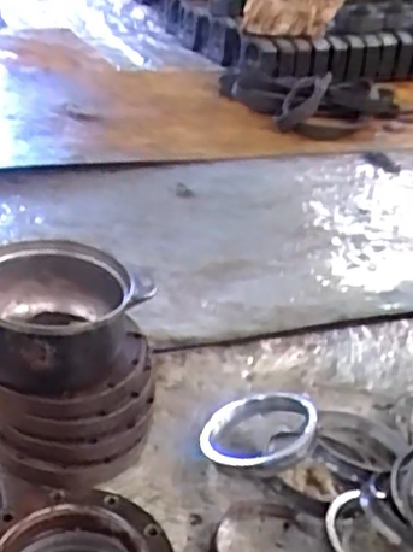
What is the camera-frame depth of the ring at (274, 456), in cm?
109.2
